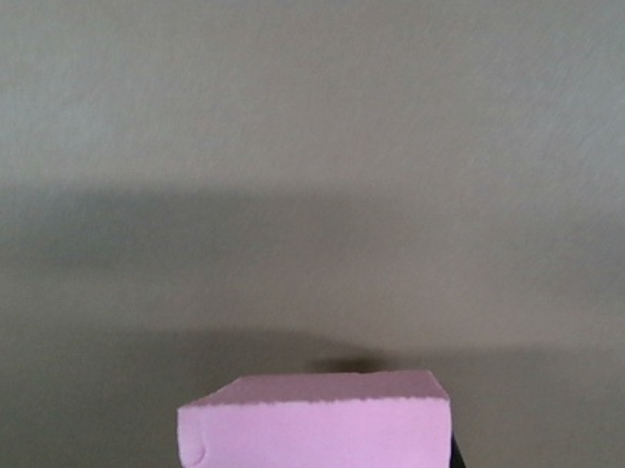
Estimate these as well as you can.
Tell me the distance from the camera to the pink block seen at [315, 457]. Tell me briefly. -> Depth: 0.122 metres.
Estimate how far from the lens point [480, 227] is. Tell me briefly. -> About 0.192 metres.
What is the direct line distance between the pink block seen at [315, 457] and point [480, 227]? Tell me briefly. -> 0.105 metres
